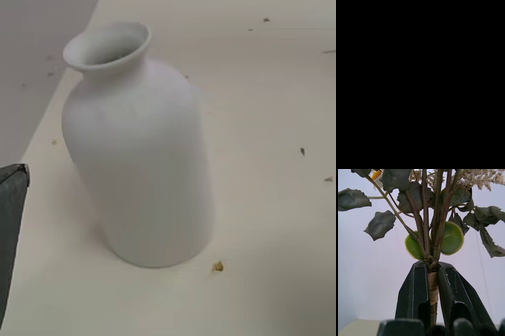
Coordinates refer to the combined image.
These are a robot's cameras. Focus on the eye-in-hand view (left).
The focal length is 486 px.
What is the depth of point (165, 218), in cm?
27.5
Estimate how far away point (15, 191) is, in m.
0.094
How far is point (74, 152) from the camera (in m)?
0.264
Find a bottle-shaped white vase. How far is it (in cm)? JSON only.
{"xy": [137, 155], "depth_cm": 24.7}
